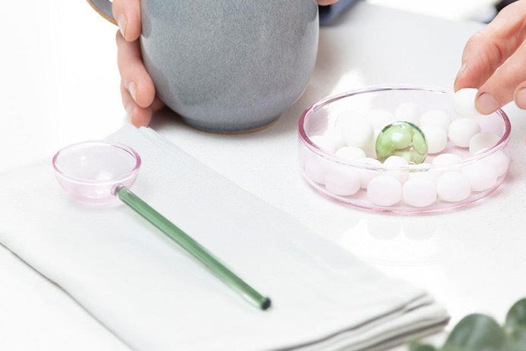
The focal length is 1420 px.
- Give the depth of the spot at pixel <315, 272> relative to the camera.
- I'd say 59.6 centimeters.
- what's the real distance the glass spoon bowl at pixel <96, 170> to the spot at pixel <73, 278>
- Roughly 7.8 centimeters.
- Which of these two is further from the camera: the spot at pixel <105, 115>, the spot at pixel <51, 254>?
- the spot at pixel <105, 115>
- Let me know the depth of the pink glass dish at pixel <390, 102>.
- I'd estimate 73.6 centimeters.
- How far from the pink glass dish at pixel <390, 102> is the spot at pixel <315, 272>?
- The distance is about 16.2 centimeters.
- how far apart the spot at pixel <51, 254> and the spot at pixel <105, 115>
- The distance is about 15.1 centimeters.
- Estimate the distance between the camera and the glass spoon bowl.
- That's 65.9 centimeters.
